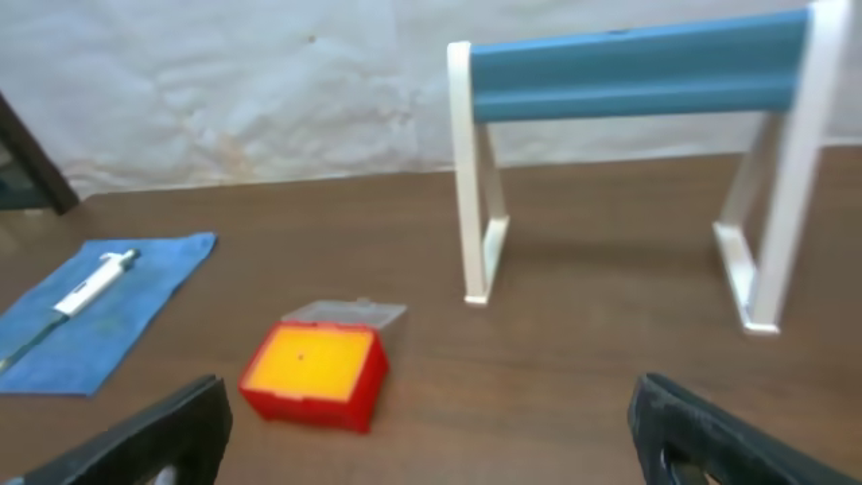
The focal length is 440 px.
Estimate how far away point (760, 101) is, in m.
0.35
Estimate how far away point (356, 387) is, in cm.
40.3
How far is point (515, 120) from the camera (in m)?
0.42
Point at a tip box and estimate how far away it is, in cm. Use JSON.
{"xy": [313, 371], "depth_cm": 42.4}
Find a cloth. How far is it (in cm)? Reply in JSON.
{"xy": [123, 324], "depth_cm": 61.9}
